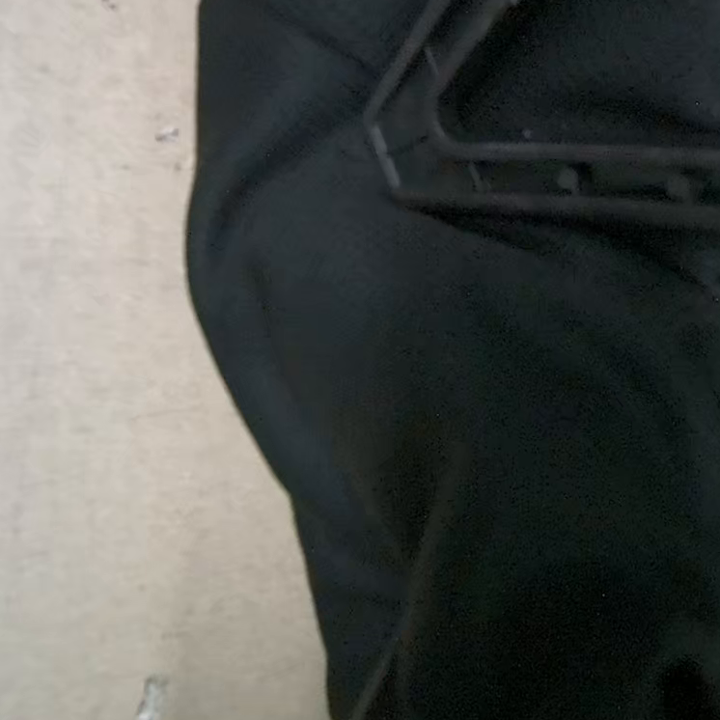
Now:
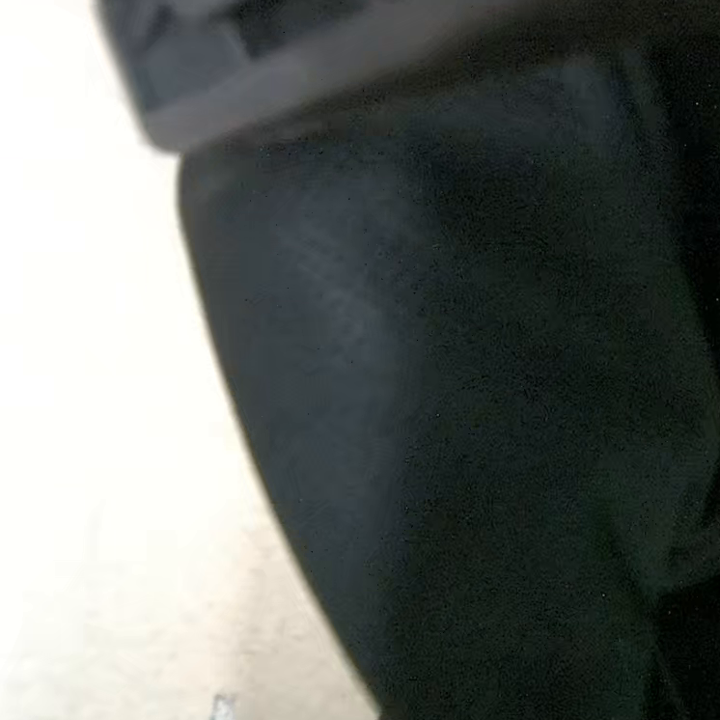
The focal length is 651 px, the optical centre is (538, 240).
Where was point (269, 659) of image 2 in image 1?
[203, 641]
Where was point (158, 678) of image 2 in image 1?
[85, 664]
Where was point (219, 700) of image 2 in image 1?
[150, 683]
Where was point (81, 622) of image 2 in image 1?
[2, 608]
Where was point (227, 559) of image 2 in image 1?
[159, 541]
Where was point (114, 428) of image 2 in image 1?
[39, 408]
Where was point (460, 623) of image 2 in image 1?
moved
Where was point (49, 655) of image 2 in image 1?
out of view
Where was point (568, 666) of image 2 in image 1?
moved
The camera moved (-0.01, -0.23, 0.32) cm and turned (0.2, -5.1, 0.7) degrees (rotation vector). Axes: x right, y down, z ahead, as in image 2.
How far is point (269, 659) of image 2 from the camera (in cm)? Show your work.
Match in image 1: (203, 641)
Lens distortion: small, but non-square pixels can throw off triangulation
Estimated depth: about 10.4 cm
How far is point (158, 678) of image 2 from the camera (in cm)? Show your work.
Match in image 1: (85, 664)
Lens distortion: small, but non-square pixels can throw off triangulation
Estimated depth: about 9.8 cm
